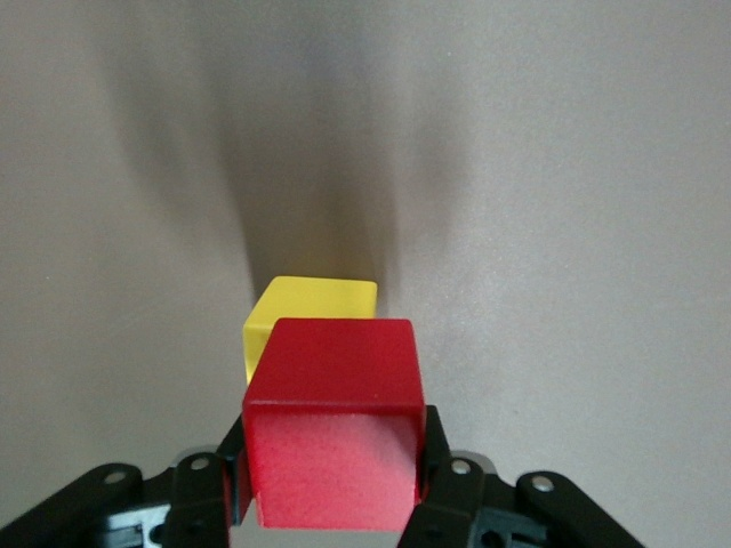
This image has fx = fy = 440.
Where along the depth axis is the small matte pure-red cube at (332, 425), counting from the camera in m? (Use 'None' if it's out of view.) Maybe 0.119 m.
